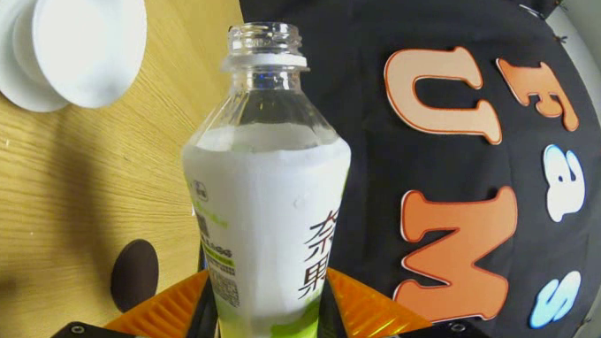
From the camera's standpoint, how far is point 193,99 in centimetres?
37.4

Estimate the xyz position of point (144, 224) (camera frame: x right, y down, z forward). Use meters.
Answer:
(-0.151, 0.065, 0.246)

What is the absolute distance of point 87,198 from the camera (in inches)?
6.33

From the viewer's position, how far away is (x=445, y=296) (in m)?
0.515

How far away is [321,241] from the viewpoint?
9.8cm

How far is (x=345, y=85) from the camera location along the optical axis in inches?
24.74

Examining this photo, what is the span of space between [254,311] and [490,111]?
29.52 inches

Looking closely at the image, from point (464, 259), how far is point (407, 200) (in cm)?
21.4

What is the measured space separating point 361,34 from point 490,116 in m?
0.403

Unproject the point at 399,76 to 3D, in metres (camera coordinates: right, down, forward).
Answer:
(0.244, -0.245, 0.626)

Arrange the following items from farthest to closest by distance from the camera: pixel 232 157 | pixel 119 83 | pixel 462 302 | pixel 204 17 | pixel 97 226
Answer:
pixel 462 302 > pixel 204 17 > pixel 97 226 > pixel 119 83 > pixel 232 157

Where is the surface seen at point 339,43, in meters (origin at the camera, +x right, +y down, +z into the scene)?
(0.101, -0.331, 0.610)

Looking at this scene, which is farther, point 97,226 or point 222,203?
point 97,226

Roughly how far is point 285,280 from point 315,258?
1.4 centimetres

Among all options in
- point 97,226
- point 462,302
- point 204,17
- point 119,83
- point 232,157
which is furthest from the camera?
point 462,302

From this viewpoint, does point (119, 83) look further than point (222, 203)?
Yes

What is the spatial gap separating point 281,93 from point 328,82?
58.2cm

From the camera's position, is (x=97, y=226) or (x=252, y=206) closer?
(x=252, y=206)

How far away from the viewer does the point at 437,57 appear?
614 mm

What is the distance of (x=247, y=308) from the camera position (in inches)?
3.98

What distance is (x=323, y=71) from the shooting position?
63.2 cm

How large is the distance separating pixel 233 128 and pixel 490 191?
68.2cm

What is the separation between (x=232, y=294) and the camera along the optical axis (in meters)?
0.101
